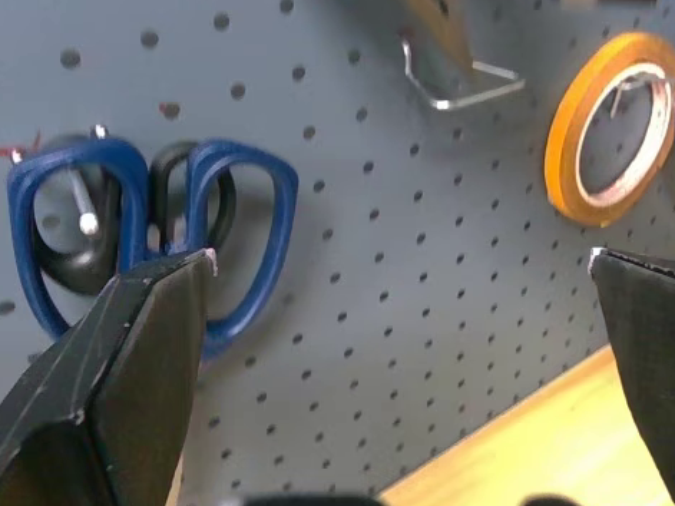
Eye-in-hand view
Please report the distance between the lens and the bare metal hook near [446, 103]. The depth is 0.24 m.
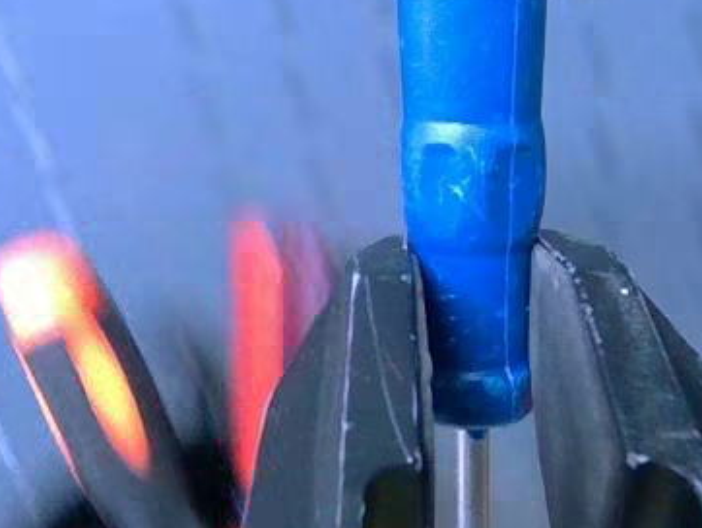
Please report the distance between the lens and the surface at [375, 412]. The depth is 0.07 m.
